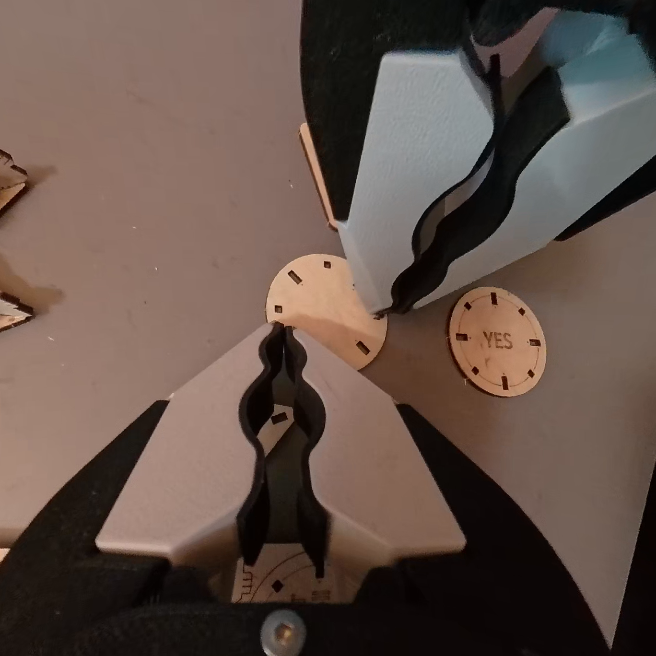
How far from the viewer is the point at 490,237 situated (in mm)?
113

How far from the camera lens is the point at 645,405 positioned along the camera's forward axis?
0.696 ft

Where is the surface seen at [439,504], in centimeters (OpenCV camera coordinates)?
(2.0, 3.4, 7.1)

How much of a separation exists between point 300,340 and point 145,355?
2.36 inches

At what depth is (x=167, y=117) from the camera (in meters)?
0.168

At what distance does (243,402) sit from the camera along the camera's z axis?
92 millimetres

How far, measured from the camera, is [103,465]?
0.072 m

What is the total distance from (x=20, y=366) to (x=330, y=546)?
0.120 meters

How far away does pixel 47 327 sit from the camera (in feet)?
0.413

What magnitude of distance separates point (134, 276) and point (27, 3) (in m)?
0.124

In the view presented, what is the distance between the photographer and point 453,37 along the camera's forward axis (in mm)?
71

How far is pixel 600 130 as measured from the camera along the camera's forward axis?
3.44 inches

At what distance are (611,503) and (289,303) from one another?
176mm

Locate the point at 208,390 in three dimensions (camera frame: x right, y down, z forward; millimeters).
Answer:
(-32, 17, 98)

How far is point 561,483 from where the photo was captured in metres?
0.180

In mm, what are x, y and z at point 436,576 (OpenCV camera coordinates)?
(17, 40, 59)

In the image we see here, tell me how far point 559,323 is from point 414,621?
19.5cm

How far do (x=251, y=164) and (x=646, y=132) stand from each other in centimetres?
13.4
